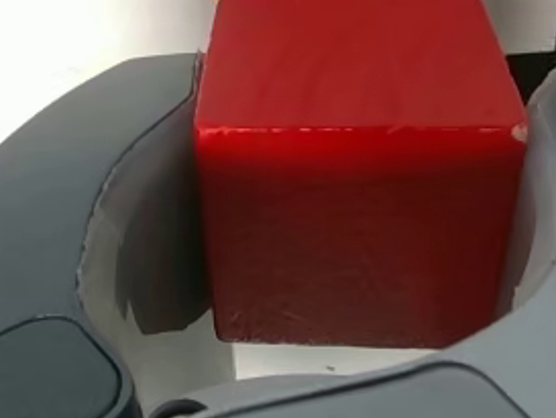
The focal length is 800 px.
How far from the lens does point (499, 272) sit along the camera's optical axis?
10.8 centimetres

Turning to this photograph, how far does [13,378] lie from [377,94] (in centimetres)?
5.5

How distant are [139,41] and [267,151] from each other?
107mm

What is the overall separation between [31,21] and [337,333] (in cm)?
11.8

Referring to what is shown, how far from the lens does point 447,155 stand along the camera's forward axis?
0.097 metres

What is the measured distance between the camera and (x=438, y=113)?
97 mm

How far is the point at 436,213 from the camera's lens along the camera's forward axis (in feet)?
0.336

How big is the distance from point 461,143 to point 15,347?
0.055 metres

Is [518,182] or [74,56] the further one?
[74,56]

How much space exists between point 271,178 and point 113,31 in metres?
0.108

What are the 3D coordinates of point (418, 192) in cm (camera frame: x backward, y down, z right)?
(-10.0, -0.2, 1.7)

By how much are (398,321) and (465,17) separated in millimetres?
44

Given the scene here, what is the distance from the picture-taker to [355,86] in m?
0.102

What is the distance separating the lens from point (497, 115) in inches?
3.80

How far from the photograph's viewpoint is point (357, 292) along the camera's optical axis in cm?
11.2

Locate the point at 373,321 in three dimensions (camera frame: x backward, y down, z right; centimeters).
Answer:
(-11.5, 1.5, 1.3)

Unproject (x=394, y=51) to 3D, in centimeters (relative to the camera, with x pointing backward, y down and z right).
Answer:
(-10.8, -2.1, 1.6)

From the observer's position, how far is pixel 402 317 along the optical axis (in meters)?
0.114

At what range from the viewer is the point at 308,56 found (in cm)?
10.8
